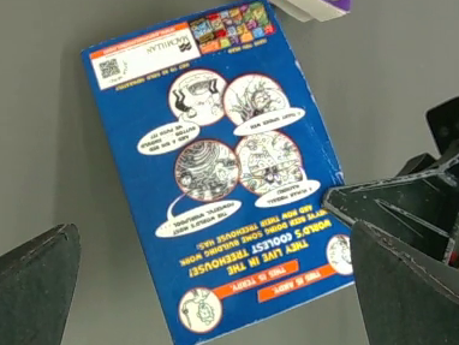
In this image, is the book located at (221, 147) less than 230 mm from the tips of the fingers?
yes
